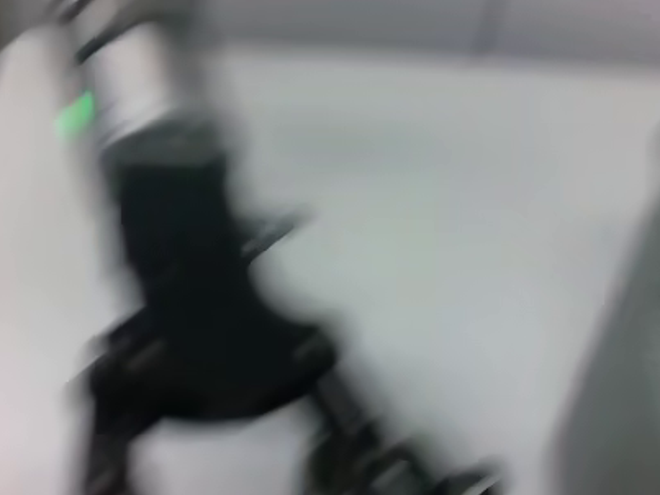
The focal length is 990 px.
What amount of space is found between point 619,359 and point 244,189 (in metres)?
0.283

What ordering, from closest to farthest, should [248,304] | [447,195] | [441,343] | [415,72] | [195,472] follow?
[248,304] < [195,472] < [441,343] < [447,195] < [415,72]

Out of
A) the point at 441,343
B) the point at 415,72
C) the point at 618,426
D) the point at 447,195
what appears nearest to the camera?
the point at 618,426

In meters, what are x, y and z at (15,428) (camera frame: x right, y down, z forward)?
(-0.151, 0.087, 0.482)

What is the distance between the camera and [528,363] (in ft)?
1.762

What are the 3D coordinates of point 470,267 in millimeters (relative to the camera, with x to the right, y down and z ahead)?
(83, 12, 583)

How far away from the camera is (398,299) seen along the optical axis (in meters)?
0.562

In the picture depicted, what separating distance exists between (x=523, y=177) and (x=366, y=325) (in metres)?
0.169

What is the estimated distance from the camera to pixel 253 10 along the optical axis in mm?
781

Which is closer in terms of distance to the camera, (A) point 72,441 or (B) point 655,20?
(A) point 72,441

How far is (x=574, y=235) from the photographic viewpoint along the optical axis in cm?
61.0

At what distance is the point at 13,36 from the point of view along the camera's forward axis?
31.12 inches

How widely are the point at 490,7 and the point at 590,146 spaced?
0.153 metres

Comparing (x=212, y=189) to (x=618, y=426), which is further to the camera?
(x=618, y=426)

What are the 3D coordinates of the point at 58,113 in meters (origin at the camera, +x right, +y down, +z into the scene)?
(-0.175, -0.086, 0.645)

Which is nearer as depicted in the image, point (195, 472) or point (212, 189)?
point (212, 189)

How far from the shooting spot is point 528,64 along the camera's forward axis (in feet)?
2.580

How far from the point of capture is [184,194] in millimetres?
332

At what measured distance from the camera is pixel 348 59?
71.8cm

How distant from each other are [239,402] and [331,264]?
250 mm

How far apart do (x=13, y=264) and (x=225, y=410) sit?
0.876 ft

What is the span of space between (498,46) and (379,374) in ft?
1.174

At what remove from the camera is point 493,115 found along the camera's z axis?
687mm
